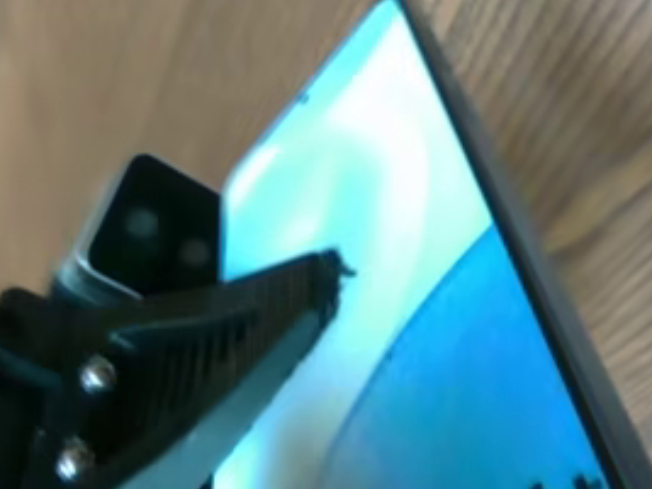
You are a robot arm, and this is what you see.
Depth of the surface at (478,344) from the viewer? Maybe 4.0 inches.
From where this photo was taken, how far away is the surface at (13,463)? I'd say 6.8 inches.
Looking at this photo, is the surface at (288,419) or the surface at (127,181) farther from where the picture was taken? The surface at (127,181) is further away.
